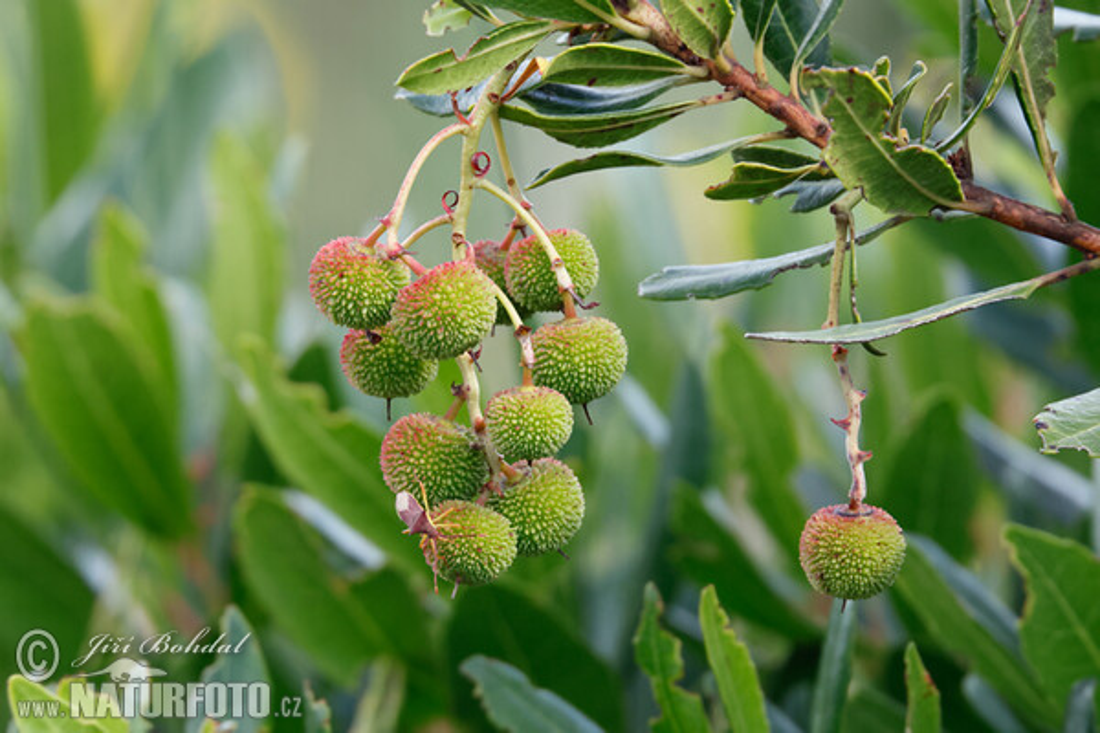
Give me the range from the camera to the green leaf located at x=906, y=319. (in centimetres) 26.4
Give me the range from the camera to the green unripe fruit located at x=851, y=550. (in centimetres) 27.2
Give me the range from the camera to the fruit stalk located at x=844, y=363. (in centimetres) 27.1
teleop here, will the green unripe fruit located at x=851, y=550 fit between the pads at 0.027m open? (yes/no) Yes
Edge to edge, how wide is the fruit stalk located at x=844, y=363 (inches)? 0.1
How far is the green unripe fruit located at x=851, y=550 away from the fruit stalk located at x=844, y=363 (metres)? 0.027
